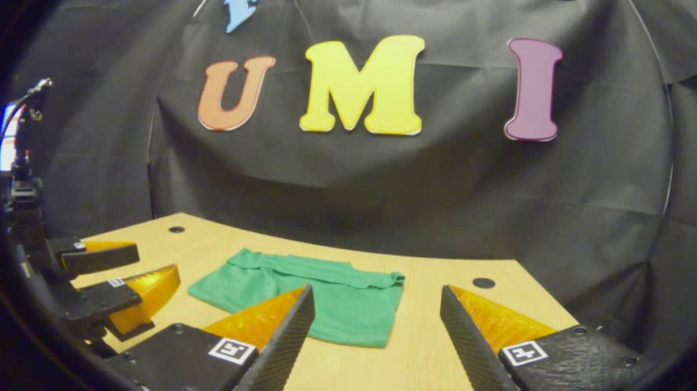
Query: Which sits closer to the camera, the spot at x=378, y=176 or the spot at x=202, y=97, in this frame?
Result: Pretty sure it's the spot at x=378, y=176.
